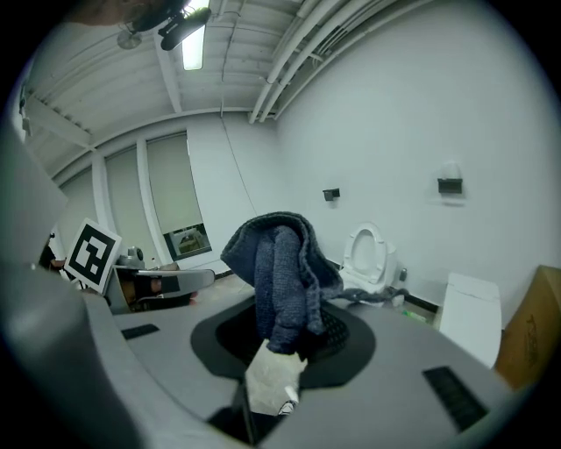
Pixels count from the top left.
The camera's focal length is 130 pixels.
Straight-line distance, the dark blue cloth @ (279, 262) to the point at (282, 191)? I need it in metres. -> Around 2.39 m.
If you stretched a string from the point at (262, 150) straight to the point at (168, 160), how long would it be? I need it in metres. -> Around 1.58 m.
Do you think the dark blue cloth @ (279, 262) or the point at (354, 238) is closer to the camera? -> The dark blue cloth @ (279, 262).
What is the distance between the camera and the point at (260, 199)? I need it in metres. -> Around 2.25 m.
